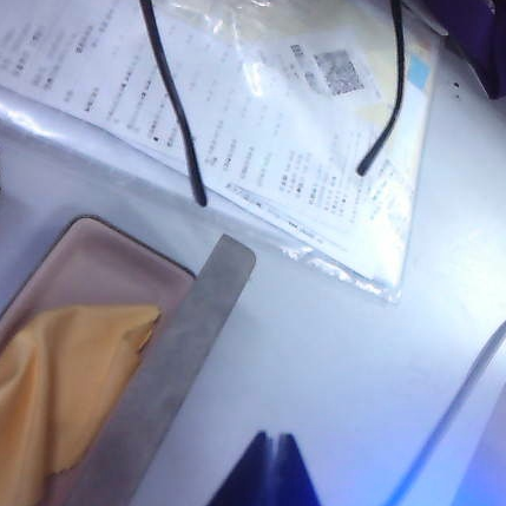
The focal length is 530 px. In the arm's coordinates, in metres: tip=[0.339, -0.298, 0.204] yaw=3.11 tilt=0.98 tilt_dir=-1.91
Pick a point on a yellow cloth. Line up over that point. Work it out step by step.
Yellow cloth: pixel (47, 402)
Where the gripper would land: (171, 446)
Gap right in the picture ~ -0.041 m
Gap up in the picture ~ 0.017 m
Picture right, in the arm's axes = (cos(yaw), sin(yaw)) = (cos(3.11), sin(3.11)) = (-1.000, 0.032)
Picture up, in the arm's axes = (-sin(yaw), cos(yaw)) = (-0.032, -1.000)
Move = gap right * picture right + gap up * picture up = -0.041 * (-1.000, 0.032) + 0.017 * (-0.032, -1.000) = (0.040, -0.018) m
Goal = tip + move = (0.339, -0.298) + (0.040, -0.018) = (0.379, -0.316) m
Distance to move = sqrt(0.040**2 + (-0.018)**2) = 0.044 m
Lined up before moving (within 0.02 m)? 0.044 >= 0.02, so no
